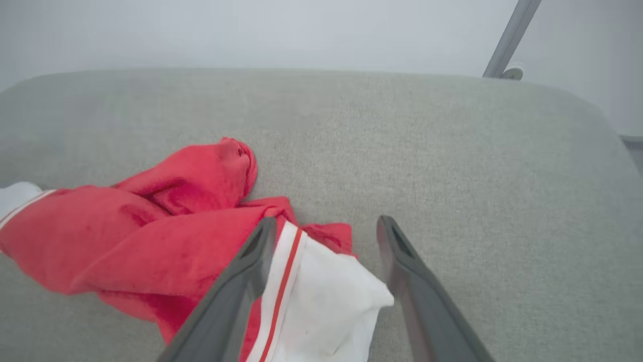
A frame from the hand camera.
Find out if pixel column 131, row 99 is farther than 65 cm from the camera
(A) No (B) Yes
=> (A)
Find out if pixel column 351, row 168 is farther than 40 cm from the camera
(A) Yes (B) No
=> (B)
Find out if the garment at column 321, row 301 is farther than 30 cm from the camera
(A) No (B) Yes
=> (A)
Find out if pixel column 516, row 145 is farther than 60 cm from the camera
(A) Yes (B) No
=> (B)
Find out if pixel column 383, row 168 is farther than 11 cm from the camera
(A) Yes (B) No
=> (A)
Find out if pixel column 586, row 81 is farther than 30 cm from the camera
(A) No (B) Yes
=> (B)
